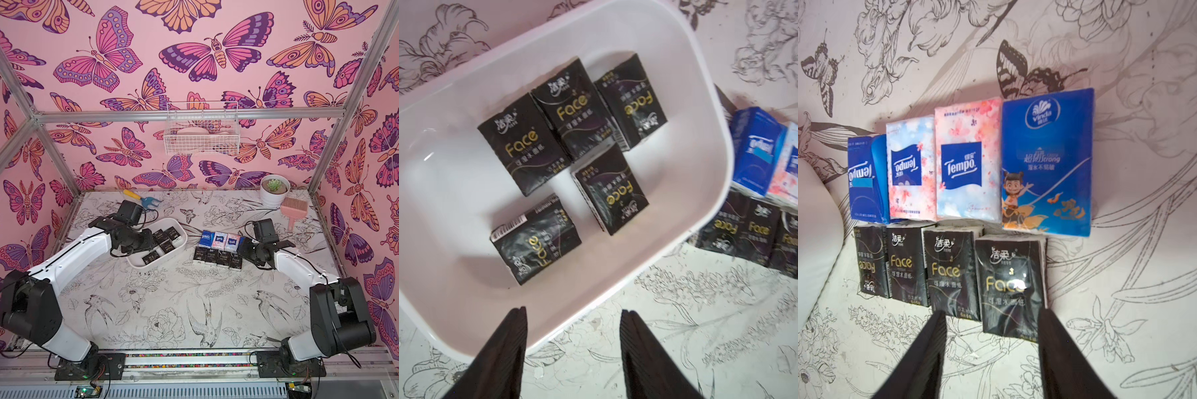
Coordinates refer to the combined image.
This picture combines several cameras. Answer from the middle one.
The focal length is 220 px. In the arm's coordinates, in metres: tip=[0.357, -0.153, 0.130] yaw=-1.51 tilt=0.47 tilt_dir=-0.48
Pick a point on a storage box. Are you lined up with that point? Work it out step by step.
Storage box: pixel (411, 193)
Spot straight below the gripper: (547, 253)
Error right in the image ≈ -0.104 m
Error up in the image ≈ 0.047 m
Image right, in the arm's axes = (cos(yaw), sin(yaw)) = (cos(-1.51), sin(-1.51)) = (0.061, -0.998)
Image up, in the arm's axes = (-sin(yaw), cos(yaw)) = (0.998, 0.061)
Move = error right · image right + error up · image up = -0.104 · (0.061, -0.998) + 0.047 · (0.998, 0.061) = (0.041, 0.107) m
Goal = tip + move = (0.357, -0.153) + (0.041, 0.107) = (0.398, -0.046) m
Length of the move = √(0.041² + 0.107²) = 0.115 m
Lined up (within 0.02 m)? 0.115 ≥ 0.02, so no
